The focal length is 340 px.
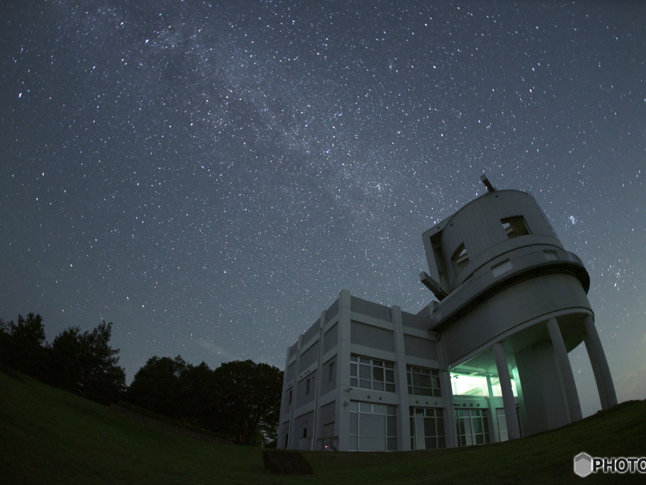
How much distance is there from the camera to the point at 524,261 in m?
24.0

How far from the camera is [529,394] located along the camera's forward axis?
83.8 feet

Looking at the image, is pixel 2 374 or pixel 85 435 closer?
pixel 85 435

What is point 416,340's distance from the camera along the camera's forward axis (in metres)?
29.2

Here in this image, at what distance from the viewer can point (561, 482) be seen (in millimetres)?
5572

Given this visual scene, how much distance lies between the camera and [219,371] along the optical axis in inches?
2002

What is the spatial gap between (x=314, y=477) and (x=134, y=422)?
17.6 meters

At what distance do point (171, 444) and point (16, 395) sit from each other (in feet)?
25.9

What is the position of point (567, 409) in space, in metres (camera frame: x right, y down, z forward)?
(17.07, 11.65, 22.95)

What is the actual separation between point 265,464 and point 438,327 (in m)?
21.6

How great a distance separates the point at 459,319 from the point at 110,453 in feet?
83.0

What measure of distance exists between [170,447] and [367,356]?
14.3 metres

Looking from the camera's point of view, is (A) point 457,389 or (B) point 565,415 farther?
(A) point 457,389

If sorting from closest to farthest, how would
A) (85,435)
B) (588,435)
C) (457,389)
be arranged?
(588,435) → (85,435) → (457,389)

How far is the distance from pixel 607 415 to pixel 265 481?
14696 millimetres

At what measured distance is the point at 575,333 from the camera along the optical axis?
81.5 feet

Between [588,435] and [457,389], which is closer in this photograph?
[588,435]

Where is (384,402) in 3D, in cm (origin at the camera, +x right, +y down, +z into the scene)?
(458, 1182, 2486)

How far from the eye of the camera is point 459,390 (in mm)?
29188

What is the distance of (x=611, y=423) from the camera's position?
8667mm

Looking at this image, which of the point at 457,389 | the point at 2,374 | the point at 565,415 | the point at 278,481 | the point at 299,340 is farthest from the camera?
the point at 299,340

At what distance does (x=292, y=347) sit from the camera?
3895cm

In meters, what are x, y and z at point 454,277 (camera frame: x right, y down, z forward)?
(12.84, 3.47, 32.50)
